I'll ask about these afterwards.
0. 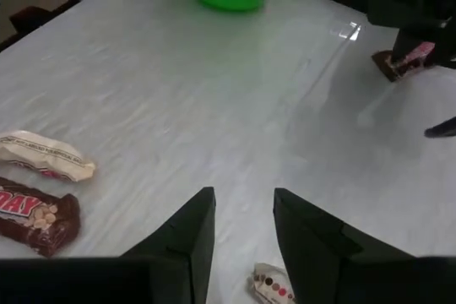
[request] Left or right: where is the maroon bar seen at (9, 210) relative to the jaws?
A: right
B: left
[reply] B: left
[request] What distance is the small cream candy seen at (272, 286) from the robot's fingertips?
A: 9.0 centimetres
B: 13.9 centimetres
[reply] A: 9.0 centimetres
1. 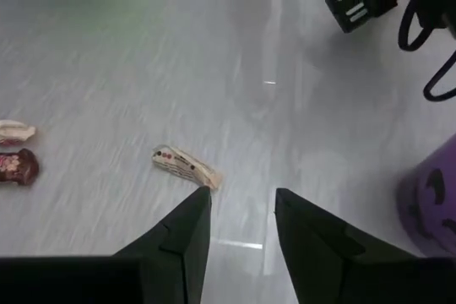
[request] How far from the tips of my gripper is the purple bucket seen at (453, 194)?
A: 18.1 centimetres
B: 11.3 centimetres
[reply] A: 18.1 centimetres
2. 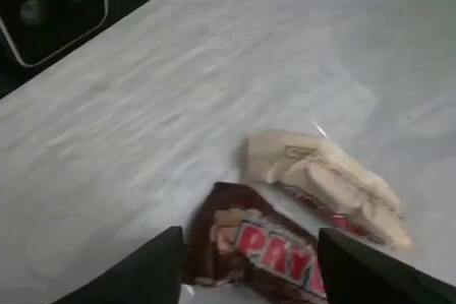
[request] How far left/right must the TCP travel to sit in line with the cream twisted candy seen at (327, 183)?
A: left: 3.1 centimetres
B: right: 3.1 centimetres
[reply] B: right: 3.1 centimetres
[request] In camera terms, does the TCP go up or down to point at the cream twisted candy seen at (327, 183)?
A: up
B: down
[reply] A: up
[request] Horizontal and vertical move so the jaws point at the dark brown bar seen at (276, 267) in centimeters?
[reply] right: 0.8 centimetres, down: 0.9 centimetres
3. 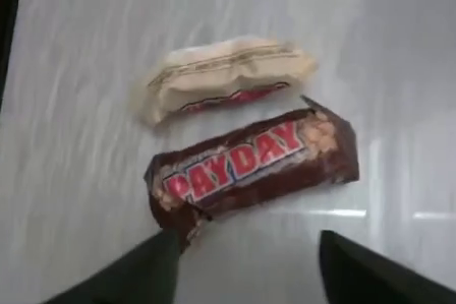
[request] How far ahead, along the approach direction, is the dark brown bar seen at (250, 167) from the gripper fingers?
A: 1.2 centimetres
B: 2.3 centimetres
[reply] B: 2.3 centimetres
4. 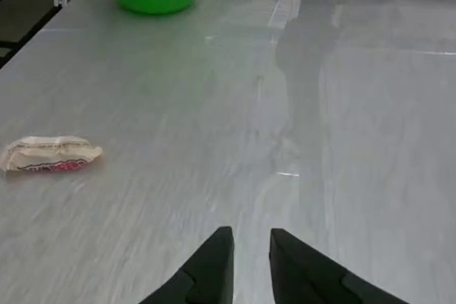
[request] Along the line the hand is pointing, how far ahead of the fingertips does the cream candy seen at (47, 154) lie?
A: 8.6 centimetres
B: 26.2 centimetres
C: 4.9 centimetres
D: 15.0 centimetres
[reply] D: 15.0 centimetres
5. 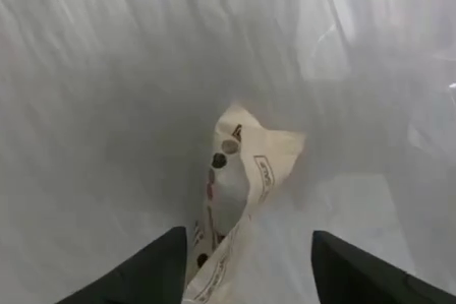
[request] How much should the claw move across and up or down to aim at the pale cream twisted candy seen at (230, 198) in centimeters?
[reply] left: 0.8 centimetres, up: 1.8 centimetres
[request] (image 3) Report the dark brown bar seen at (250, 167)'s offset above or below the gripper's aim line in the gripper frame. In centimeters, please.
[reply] up: 1.8 centimetres
